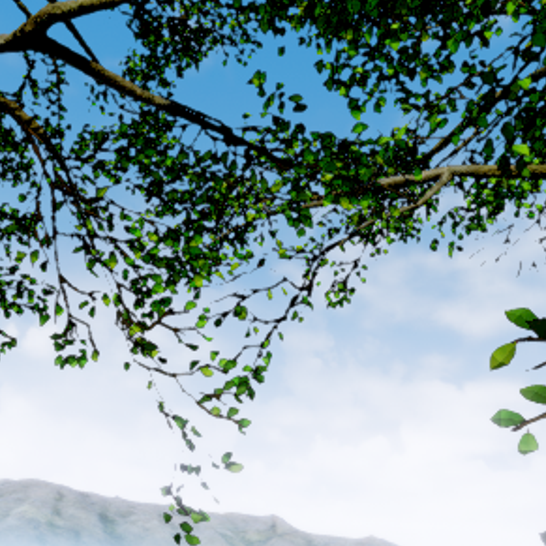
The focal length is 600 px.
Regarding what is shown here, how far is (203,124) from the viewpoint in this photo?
30.7 feet

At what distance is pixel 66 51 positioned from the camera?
8916mm

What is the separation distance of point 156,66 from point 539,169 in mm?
13007

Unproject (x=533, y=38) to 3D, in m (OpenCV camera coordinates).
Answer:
(1.99, -1.82, 5.49)

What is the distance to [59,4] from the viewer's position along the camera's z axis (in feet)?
29.0

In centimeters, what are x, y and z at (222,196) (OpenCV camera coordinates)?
(-189, -248, 2061)

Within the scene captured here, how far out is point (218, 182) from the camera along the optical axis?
10.0m

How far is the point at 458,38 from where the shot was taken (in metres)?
8.14

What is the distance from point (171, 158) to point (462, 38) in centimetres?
474

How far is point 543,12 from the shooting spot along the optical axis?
7.29m

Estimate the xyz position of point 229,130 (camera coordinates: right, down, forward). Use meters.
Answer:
(-0.81, -2.26, 10.12)

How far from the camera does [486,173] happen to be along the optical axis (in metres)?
18.1

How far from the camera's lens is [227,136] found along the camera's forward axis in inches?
369

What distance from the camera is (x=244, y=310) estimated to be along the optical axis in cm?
1306
